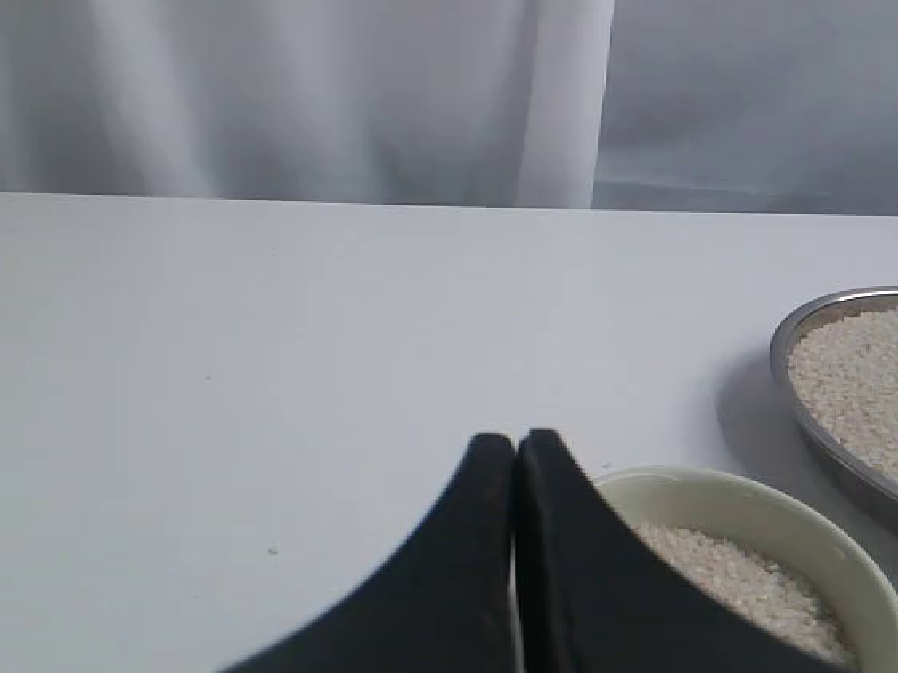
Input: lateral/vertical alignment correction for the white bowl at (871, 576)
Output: right 13 cm, down 11 cm
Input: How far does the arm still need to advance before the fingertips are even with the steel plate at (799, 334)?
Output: roughly 31 cm
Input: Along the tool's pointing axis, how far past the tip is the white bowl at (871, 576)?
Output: roughly 13 cm
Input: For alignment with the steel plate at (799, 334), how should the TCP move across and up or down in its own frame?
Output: right 16 cm, down 10 cm
